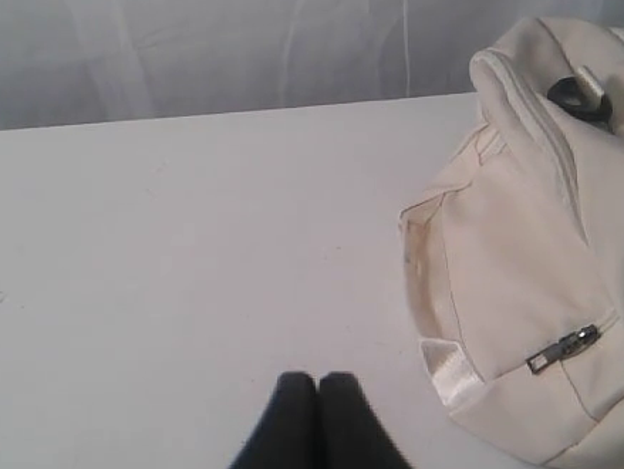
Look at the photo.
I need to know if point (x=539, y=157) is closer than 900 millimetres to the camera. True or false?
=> True
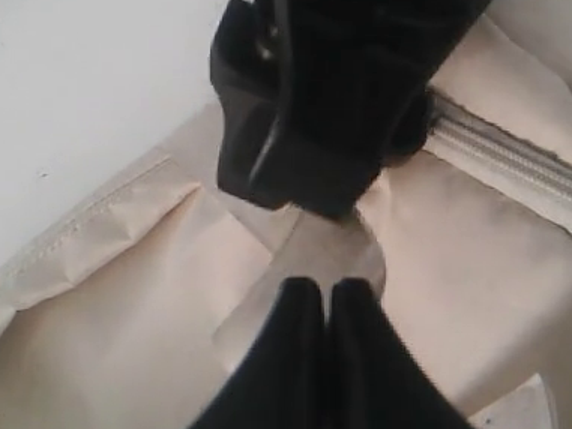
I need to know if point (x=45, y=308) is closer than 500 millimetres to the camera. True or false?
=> True
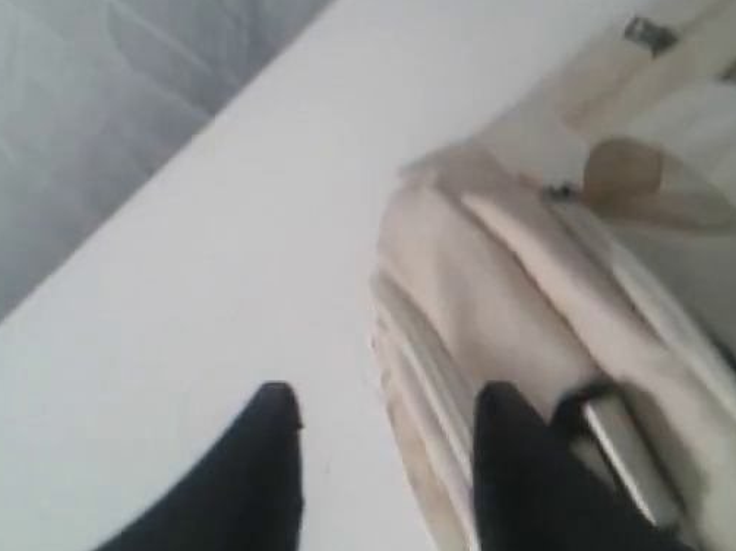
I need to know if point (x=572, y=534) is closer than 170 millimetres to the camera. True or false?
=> True
